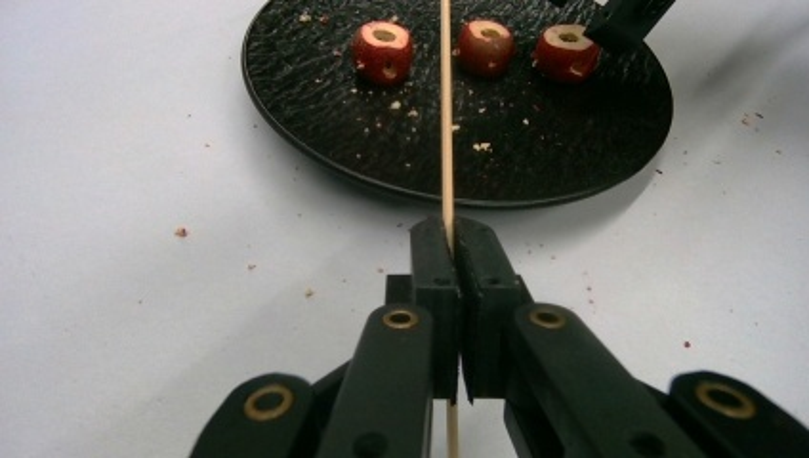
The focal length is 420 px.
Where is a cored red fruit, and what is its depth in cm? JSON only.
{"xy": [382, 44], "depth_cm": 19.0}
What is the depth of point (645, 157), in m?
0.168
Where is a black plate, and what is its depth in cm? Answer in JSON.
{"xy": [571, 138], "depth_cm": 18.6}
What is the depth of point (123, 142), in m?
0.182
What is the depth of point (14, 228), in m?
0.153
